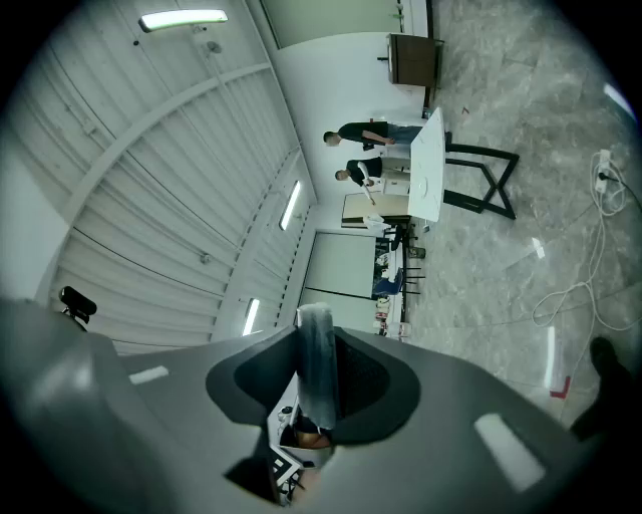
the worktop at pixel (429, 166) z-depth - 0.8 m
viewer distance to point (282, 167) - 3.0 m
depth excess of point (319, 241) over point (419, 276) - 2.1 m
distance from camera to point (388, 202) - 3.8 m
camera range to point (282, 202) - 3.2 m
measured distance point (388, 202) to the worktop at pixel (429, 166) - 3.3 m
